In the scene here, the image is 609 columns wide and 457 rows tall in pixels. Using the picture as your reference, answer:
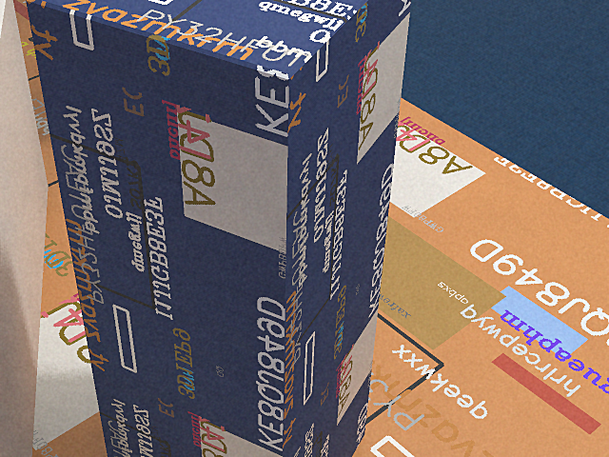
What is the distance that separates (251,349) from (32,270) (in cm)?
19.2

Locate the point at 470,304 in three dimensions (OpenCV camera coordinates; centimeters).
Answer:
(7.9, 3.6, 45.8)

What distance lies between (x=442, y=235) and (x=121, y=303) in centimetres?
24.0

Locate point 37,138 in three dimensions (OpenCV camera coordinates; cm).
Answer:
(-13.5, -4.6, 49.0)

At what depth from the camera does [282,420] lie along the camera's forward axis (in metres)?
0.288

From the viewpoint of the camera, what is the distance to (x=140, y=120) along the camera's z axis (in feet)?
0.788

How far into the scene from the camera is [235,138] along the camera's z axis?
0.228 meters

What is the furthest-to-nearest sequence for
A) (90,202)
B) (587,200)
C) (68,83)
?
(587,200), (90,202), (68,83)

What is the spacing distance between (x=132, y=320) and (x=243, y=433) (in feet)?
0.163

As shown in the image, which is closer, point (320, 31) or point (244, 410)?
point (320, 31)

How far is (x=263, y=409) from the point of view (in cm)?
28.9

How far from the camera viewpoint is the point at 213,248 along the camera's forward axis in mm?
256

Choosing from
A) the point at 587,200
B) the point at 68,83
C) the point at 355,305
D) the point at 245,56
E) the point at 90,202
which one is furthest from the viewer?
the point at 587,200

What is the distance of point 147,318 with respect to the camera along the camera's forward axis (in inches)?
11.40

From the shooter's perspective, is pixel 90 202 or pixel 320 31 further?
pixel 90 202

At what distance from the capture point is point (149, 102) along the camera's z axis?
235 millimetres

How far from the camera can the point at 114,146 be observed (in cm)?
25.0

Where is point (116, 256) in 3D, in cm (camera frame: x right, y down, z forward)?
(-5.4, 0.8, 27.9)

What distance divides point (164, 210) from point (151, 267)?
0.024 m

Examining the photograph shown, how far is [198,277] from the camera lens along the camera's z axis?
266 mm

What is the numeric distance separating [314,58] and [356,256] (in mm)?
96

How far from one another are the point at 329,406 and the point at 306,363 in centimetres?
4.6

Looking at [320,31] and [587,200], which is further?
[587,200]
